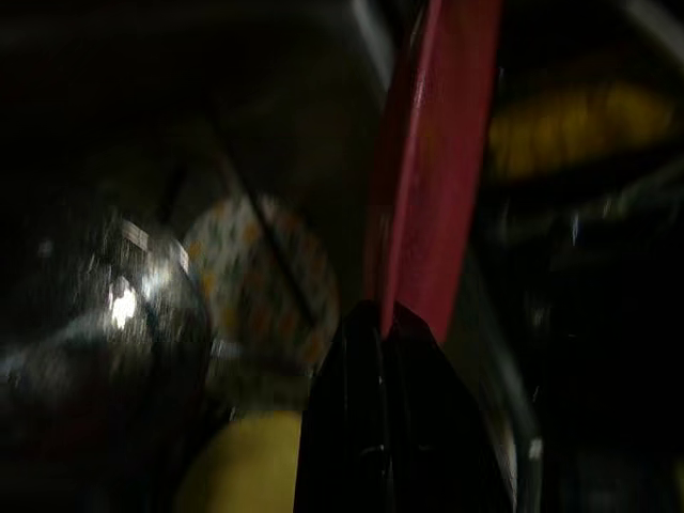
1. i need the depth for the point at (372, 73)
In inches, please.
13.5 inches.
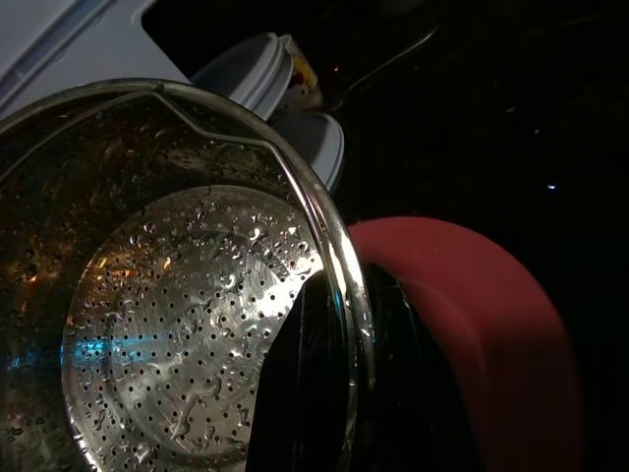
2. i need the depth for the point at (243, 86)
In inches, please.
11.4 inches.
